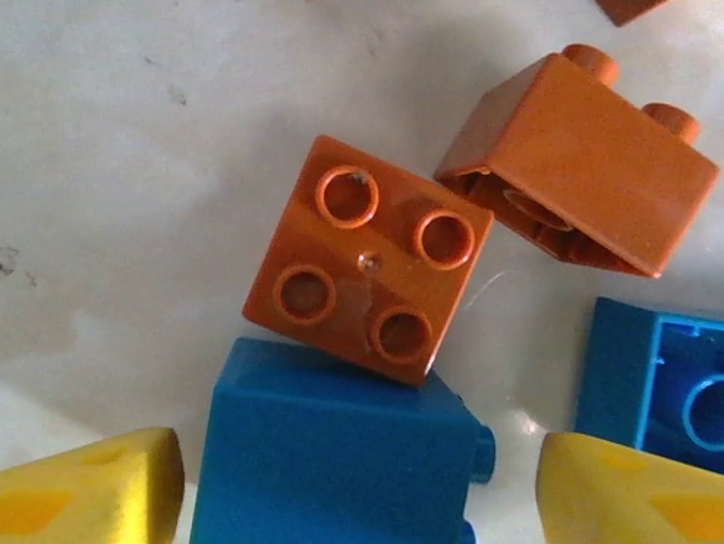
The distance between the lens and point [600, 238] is 83 millimeters.
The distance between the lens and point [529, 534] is 121 millimeters.
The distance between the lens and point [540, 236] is 110 millimeters.
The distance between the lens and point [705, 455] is 107 millimeters.
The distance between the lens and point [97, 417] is 108 millimeters.
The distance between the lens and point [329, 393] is 80 millimeters.
